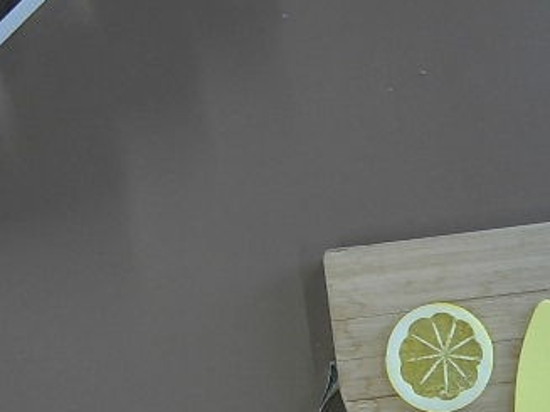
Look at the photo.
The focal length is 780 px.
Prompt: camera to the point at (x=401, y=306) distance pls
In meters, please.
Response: Somewhere near 0.425 meters.

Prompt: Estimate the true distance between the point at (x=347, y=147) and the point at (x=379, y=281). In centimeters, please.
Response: ~8.7 centimeters

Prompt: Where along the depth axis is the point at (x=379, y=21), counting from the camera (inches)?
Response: Roughly 19.1 inches from the viewpoint.

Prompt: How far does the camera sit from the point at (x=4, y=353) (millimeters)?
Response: It's 454 millimeters away.

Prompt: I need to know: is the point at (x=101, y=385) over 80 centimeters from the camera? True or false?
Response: false

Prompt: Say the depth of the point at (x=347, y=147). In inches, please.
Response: 18.4 inches, roughly.

